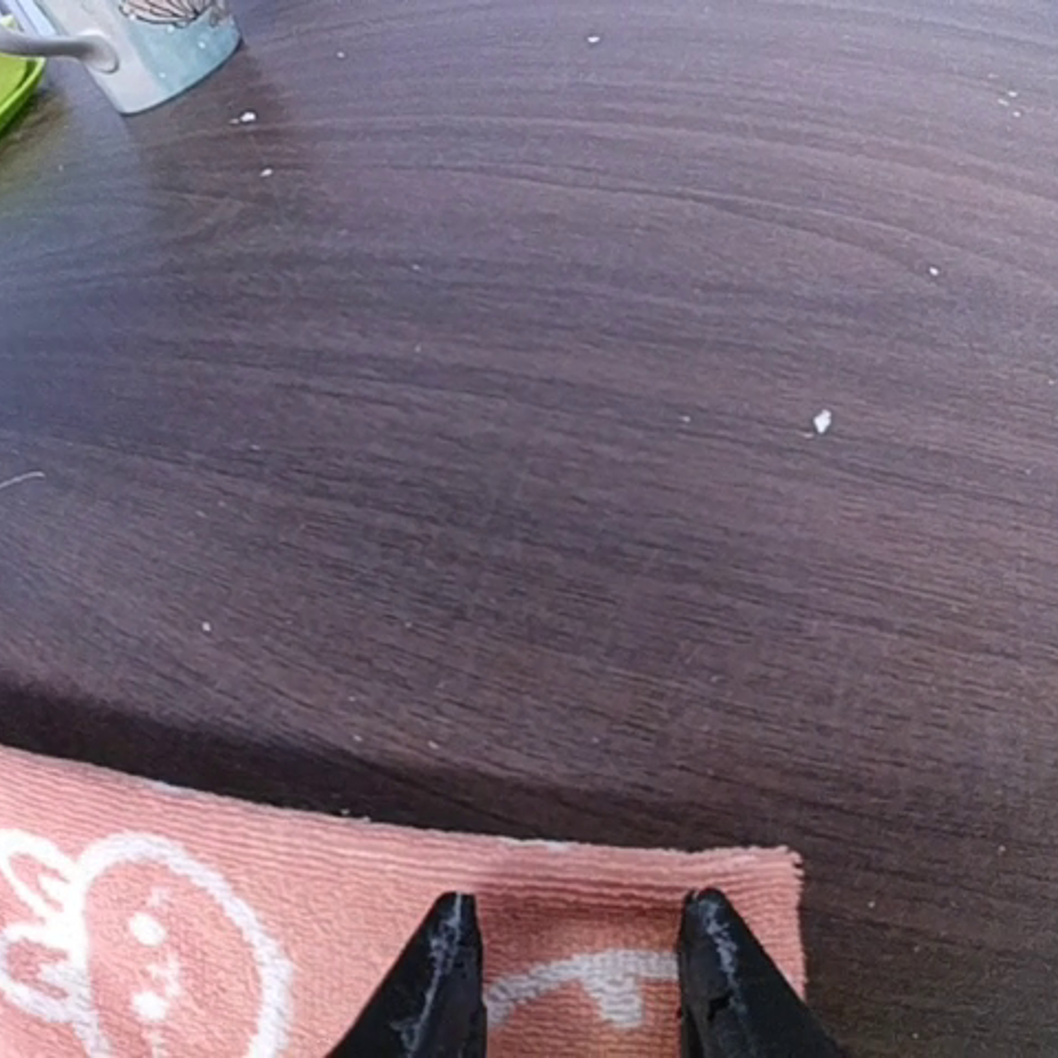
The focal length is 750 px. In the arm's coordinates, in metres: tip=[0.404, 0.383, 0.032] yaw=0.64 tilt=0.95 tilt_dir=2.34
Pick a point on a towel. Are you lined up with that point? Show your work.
Towel: pixel (51, 904)
Spot straight below the gripper: (580, 924)
Offset right in the image ≈ -0.097 m
Offset up in the image ≈ -0.006 m (measured in the arm's xy plane; from this camera angle, the point appears above the landing spot)
Image right, in the arm's axes = (cos(yaw), sin(yaw)) = (cos(0.64), sin(0.64)) = (0.802, 0.597)
Image up, in the arm's axes = (-sin(yaw), cos(yaw)) = (-0.597, 0.802)
Move = offset right · image right + offset up · image up = -0.097 · (0.802, 0.597) + (-0.006) · (-0.597, 0.802) = (-0.074, -0.063) m
Target = tip + move = (0.404, 0.383) + (-0.074, -0.063) = (0.330, 0.320) m
Distance to move = √((-0.074)² + (-0.063)²) = 0.097 m
Lined up (within 0.02 m)? 0.097 ≥ 0.02, so no
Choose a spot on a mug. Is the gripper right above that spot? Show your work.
Mug: pixel (144, 49)
Spot straight below the gripper: (580, 924)
Offset right in the image ≈ -0.188 m
Offset up in the image ≈ 0.319 m
Image right, in the arm's axes = (cos(yaw), sin(yaw)) = (cos(0.64), sin(0.64)) = (0.802, 0.597)
Image up, in the arm's axes = (-sin(yaw), cos(yaw)) = (-0.597, 0.802)
Move = offset right · image right + offset up · image up = -0.188 · (0.802, 0.597) + 0.319 · (-0.597, 0.802) = (-0.341, 0.144) m
Target = tip + move = (0.404, 0.383) + (-0.341, 0.144) = (0.063, 0.527) m
Distance to move = √((-0.341)² + 0.144²) = 0.370 m
Lined up (within 0.02 m)? 0.370 ≥ 0.02, so no
